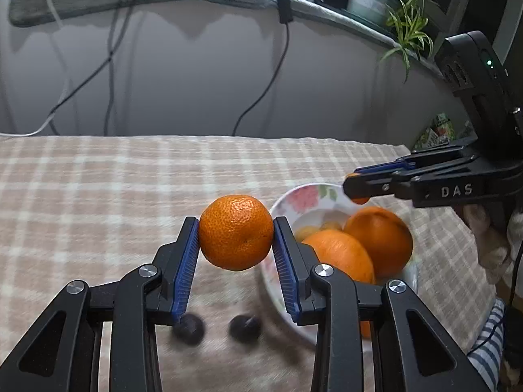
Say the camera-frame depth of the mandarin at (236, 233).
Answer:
0.11 meters
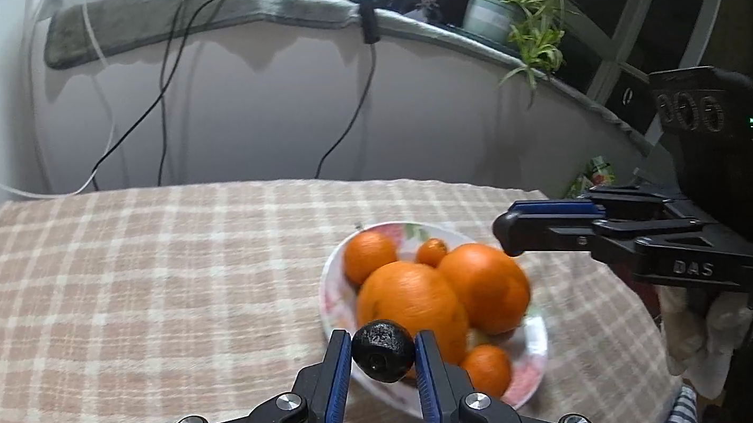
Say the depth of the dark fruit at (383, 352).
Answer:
0.12 meters
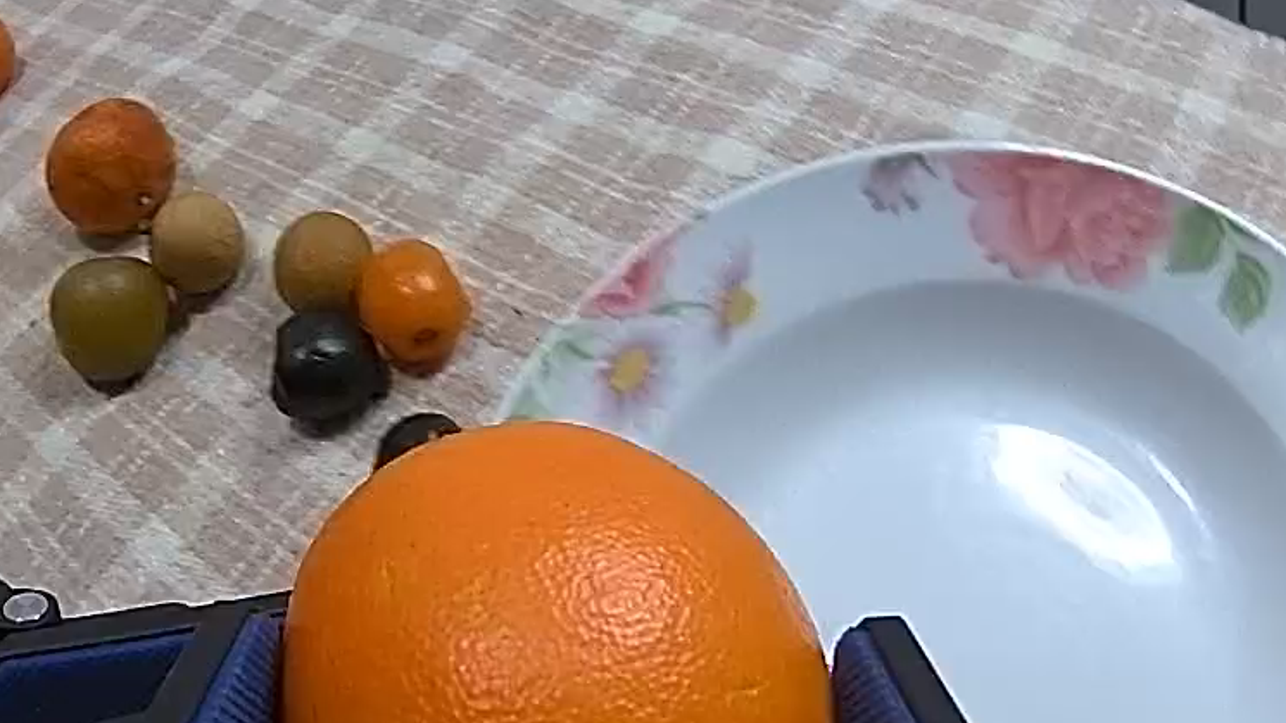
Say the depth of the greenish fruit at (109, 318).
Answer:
0.25 meters
